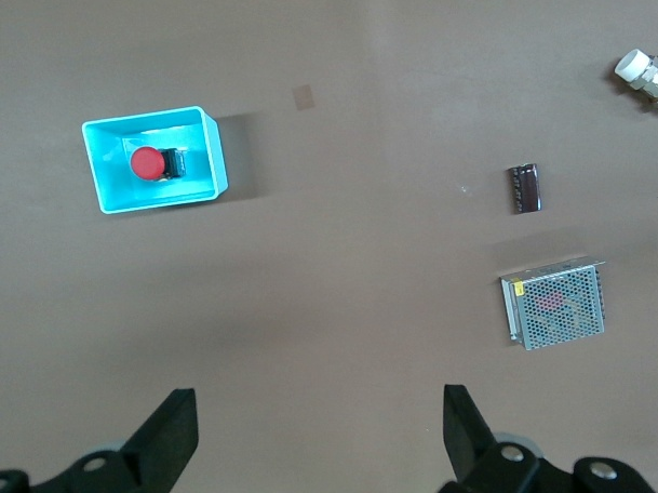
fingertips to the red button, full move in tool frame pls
left 22.4 cm, up 12.1 cm, forward 33.0 cm
